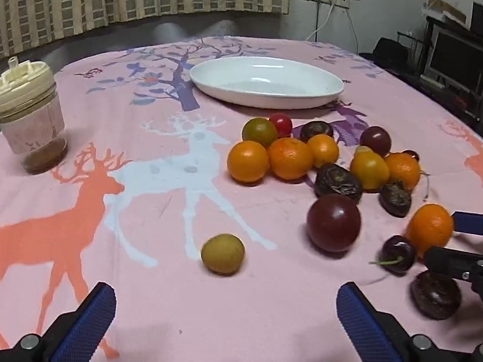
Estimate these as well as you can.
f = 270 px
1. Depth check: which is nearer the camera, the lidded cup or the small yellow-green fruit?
The small yellow-green fruit.
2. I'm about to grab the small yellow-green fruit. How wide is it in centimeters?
Roughly 2.8 cm.
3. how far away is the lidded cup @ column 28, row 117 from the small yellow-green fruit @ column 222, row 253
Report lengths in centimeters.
Roughly 24.2 cm.
